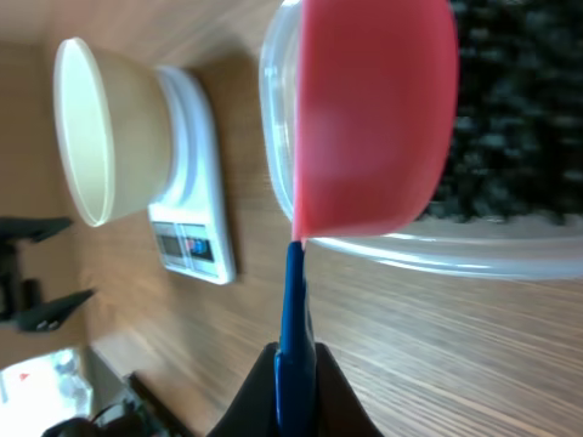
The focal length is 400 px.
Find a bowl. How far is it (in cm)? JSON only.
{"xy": [112, 117], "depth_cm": 30.1}
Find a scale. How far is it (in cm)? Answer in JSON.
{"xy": [187, 216], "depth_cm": 40.2}
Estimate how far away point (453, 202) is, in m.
0.157
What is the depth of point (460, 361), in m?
0.219
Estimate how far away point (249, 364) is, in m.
0.404
